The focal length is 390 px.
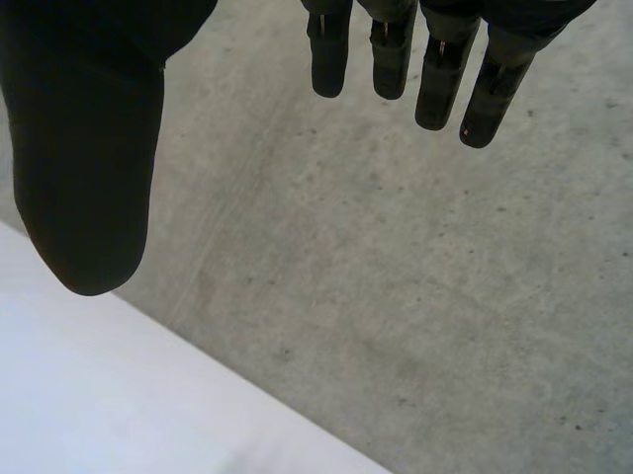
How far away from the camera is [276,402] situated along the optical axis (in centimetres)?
63.7

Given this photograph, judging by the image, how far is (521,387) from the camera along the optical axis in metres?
0.579

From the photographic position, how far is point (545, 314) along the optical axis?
0.575m

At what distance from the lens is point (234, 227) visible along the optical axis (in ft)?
2.213

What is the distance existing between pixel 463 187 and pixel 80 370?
0.587m

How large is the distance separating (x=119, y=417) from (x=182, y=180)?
1.310 ft

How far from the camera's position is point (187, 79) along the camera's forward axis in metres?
0.700

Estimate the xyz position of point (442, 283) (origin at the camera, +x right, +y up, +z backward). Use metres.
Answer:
(0.201, -0.078, -0.605)

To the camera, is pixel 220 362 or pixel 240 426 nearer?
pixel 240 426

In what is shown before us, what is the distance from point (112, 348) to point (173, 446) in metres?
0.187

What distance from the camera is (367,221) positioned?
0.630 m

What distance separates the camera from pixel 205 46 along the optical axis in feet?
2.280

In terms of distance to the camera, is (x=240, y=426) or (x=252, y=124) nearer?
(x=240, y=426)

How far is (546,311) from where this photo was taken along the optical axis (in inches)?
22.63

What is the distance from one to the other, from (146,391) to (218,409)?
0.332 ft

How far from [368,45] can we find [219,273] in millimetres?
457

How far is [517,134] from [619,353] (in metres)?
0.349

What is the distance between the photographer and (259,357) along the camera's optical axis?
660mm

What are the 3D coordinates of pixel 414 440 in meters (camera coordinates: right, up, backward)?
(0.160, -0.325, -0.606)

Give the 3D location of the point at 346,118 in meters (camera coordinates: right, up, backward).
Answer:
(0.055, 0.191, -0.641)
